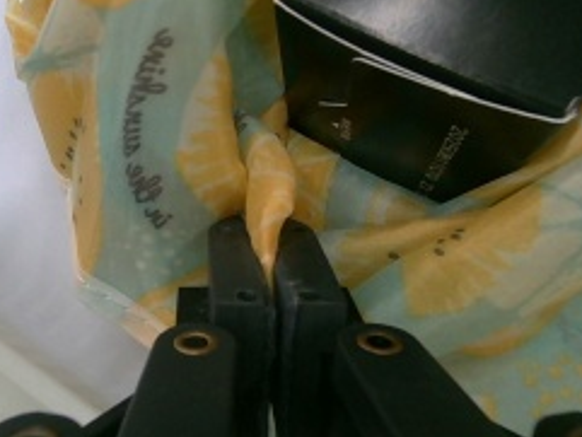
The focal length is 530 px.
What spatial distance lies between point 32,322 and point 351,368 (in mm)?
96

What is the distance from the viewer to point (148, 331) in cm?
10.3

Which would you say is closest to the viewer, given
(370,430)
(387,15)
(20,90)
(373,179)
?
(370,430)

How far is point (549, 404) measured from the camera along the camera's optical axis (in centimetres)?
10.1

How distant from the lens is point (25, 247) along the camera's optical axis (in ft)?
0.44

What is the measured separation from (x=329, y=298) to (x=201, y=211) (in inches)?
1.21

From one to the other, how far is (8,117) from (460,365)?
0.445 ft

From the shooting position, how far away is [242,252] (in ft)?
0.29

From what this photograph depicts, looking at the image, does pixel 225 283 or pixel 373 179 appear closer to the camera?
pixel 225 283

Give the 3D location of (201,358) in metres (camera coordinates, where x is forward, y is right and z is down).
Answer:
(0.065, -0.011, 0.018)

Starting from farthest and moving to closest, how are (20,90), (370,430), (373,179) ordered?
(20,90) > (373,179) > (370,430)

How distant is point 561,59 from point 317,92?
0.04m

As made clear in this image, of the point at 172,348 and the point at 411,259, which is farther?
the point at 411,259

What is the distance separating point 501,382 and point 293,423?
0.04 m

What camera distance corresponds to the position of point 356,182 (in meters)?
0.11

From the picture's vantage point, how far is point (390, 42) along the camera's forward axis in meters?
0.09

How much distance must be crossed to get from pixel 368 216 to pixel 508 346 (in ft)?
0.11

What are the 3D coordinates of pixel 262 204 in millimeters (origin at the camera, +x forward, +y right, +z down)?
(93, -5, -3)

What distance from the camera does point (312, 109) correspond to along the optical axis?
0.10 meters

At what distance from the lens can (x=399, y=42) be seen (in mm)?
85

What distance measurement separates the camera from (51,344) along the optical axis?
4.93 inches

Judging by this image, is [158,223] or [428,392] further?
[158,223]

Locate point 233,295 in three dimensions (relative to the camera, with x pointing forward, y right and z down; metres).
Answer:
(0.077, -0.009, 0.011)
